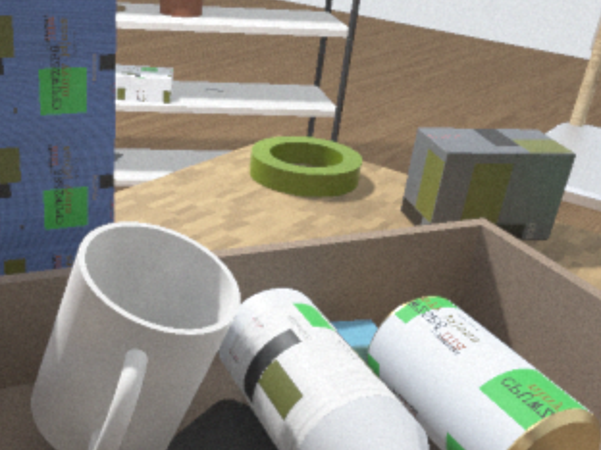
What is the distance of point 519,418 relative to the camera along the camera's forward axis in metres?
0.39

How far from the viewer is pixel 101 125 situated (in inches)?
18.66

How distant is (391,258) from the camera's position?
1.806 ft

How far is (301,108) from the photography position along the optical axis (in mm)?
1950

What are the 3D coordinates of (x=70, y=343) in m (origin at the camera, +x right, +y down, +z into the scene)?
(-0.106, 0.054, 0.349)

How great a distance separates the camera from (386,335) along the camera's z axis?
467 millimetres

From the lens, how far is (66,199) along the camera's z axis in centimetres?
48.1

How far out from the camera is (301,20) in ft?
6.40

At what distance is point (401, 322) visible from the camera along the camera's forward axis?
466 mm

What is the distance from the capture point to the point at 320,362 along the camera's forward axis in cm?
38.8
